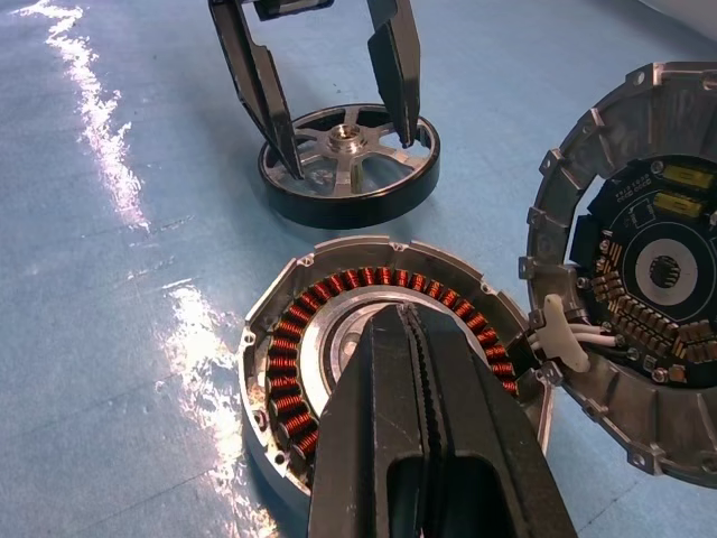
Any idea how far the motor housing @ 335,358 is from the spot at pixel 384,216?
Straight line: 3.4in.
In this image, is the motor housing @ 335,358 over 6.8in away from the camera? Answer yes or no.
no
Range to the spot at pixel 119,390?
Around 5.9in.
Out of the spot at pixel 632,191 and the spot at pixel 155,266, which one is the farther away?
the spot at pixel 155,266
Measure the straight-line distance from the spot at pixel 534,390 to the spot at pixel 583,139.
They're about 3.0in apart.
Depth estimate for the spot at pixel 482,443, please.
Approximately 2.4in.
Need depth of the spot at pixel 534,390 from the camera.
About 5.5in from the camera.
the depth at the spot at pixel 583,139?
About 4.7in.
